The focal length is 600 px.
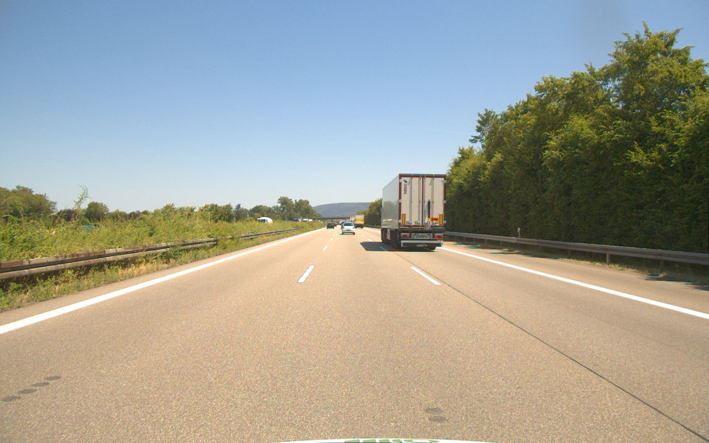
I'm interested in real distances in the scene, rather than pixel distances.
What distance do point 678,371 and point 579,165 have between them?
2722 cm

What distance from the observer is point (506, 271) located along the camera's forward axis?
62.9ft

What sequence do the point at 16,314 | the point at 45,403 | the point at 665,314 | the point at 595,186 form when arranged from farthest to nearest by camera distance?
the point at 595,186 > the point at 665,314 > the point at 16,314 > the point at 45,403

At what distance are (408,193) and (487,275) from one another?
14.2 meters

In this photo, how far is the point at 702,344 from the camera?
7622 millimetres

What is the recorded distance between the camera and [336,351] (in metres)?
7.09

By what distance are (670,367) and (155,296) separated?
30.7ft

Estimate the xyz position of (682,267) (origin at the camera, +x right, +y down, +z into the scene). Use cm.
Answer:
(1168, 171, 2161)

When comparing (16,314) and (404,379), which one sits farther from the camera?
(16,314)

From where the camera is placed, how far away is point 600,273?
18644 millimetres

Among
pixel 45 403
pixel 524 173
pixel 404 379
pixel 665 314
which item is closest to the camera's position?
pixel 45 403

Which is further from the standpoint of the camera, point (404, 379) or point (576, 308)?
point (576, 308)

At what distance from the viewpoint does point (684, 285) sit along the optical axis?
15.2 metres

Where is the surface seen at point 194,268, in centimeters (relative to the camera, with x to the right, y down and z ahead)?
(-528, 155, 1896)

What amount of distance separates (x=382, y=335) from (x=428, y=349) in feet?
3.46

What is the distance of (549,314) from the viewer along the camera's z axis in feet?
33.0

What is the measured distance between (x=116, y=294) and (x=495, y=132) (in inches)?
1716

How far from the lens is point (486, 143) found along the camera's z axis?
5825 centimetres

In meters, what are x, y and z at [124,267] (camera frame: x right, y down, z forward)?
(-7.13, 1.42, 18.00)

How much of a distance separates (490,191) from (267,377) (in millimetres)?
46010

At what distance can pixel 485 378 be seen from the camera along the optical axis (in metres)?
5.87

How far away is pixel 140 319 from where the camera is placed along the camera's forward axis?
9.23m

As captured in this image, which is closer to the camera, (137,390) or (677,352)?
(137,390)
